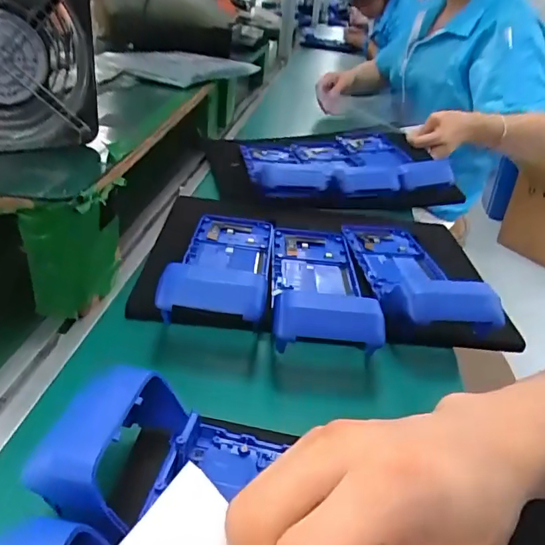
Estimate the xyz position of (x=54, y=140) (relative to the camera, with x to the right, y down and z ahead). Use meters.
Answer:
(-0.194, -0.117, 0.448)

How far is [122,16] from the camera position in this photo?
1.03m

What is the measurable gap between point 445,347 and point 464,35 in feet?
2.60

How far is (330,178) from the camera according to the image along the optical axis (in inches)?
24.79

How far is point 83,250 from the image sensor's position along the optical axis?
1.296 feet

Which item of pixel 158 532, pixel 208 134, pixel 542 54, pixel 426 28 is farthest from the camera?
pixel 426 28

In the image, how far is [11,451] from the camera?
0.32 m

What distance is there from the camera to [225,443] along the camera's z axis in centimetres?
29.9

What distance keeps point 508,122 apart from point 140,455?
0.82 m

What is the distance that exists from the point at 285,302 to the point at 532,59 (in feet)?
2.91

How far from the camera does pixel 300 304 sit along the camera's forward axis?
0.36 meters

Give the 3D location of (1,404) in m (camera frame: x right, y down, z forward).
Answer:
(-0.186, 0.091, 0.346)

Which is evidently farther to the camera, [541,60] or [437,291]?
[541,60]

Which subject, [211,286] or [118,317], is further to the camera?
[118,317]

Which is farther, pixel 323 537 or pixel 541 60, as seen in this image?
pixel 541 60

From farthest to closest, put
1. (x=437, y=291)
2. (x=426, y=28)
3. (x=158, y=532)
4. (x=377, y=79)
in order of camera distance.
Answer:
1. (x=377, y=79)
2. (x=426, y=28)
3. (x=437, y=291)
4. (x=158, y=532)

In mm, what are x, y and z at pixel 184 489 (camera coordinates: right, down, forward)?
(-35, 86, 199)

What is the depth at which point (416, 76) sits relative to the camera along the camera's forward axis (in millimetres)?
1125

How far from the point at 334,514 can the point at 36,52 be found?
1.353ft

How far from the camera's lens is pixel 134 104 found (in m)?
0.84

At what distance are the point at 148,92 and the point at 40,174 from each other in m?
0.43

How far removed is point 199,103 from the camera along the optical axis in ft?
2.49

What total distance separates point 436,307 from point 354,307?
0.219 feet
